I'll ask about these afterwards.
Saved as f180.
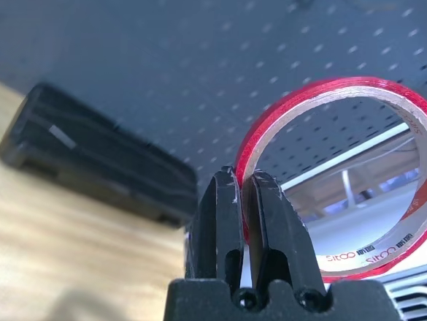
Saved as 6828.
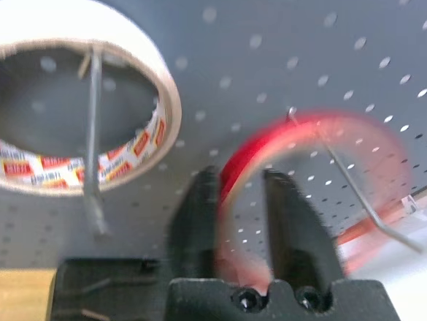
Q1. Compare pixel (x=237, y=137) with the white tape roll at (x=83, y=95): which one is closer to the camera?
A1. the white tape roll at (x=83, y=95)

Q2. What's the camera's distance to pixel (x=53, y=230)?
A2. around 0.233 metres

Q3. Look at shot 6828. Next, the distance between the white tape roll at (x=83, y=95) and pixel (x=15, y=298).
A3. around 0.225 metres

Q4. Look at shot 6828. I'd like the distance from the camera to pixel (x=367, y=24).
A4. around 0.148 metres

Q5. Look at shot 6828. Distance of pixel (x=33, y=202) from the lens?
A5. around 0.199 metres

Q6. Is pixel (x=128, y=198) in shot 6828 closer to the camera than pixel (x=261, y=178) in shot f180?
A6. no

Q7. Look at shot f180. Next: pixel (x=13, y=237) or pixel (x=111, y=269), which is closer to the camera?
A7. pixel (x=13, y=237)

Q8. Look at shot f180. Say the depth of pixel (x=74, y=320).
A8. around 0.217 metres

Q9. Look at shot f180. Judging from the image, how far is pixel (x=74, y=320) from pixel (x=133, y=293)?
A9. around 0.057 metres

